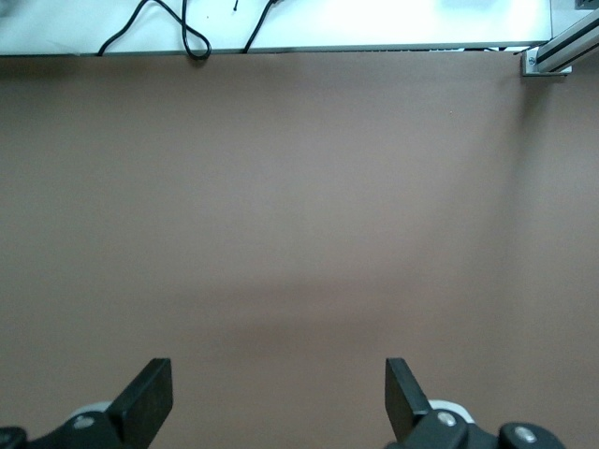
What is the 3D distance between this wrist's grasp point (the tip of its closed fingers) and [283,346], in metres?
0.44

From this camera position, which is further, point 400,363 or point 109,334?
point 109,334

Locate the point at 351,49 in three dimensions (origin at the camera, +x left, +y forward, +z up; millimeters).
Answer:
(-80, 587, 292)

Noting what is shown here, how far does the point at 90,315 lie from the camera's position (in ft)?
1.85

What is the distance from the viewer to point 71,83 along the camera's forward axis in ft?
1.84

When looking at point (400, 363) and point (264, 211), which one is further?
point (264, 211)

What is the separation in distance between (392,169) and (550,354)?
41.2 cm

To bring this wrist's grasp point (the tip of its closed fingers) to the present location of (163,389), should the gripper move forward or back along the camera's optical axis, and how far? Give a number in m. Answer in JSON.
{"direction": "back", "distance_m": 0.021}

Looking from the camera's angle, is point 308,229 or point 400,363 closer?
point 400,363

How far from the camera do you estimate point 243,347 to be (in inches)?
22.77

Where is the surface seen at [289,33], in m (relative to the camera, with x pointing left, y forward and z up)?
(0.020, 0.580, 0.314)

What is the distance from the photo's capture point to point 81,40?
561 millimetres

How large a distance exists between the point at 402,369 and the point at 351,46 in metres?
0.57

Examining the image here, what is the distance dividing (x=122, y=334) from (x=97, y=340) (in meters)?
0.04

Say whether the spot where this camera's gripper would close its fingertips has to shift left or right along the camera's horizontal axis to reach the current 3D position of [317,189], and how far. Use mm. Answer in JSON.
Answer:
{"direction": "right", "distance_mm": 35}

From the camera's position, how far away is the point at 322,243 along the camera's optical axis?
583mm

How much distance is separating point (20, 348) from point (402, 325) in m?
0.60

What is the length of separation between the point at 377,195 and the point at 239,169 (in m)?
0.23

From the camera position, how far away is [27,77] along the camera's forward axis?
55.7 cm

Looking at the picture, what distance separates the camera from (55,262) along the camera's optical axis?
0.56 metres

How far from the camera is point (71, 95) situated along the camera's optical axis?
0.56m

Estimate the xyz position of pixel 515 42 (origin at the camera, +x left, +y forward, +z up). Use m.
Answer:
(-0.355, 0.600, 0.311)

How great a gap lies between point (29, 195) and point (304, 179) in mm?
429

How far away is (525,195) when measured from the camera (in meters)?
0.60

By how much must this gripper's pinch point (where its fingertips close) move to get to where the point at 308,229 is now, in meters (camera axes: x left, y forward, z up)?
(-0.020, 0.418, 0.061)
